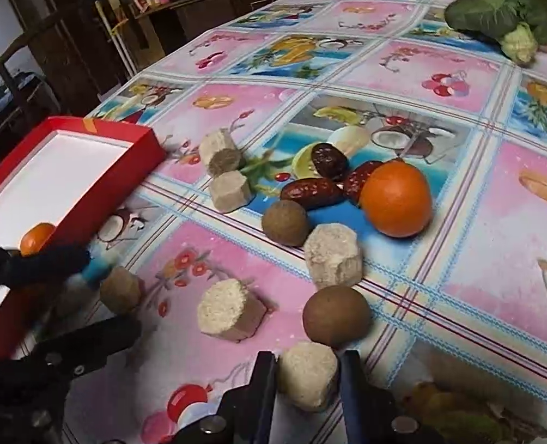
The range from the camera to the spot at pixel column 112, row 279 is 0.164 m.
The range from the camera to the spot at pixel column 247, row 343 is 0.136 m.
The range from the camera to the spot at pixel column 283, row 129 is 0.237 m.
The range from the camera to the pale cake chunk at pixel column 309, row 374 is 0.106 m.
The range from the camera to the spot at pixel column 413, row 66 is 0.269 m.
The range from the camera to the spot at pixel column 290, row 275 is 0.153 m.
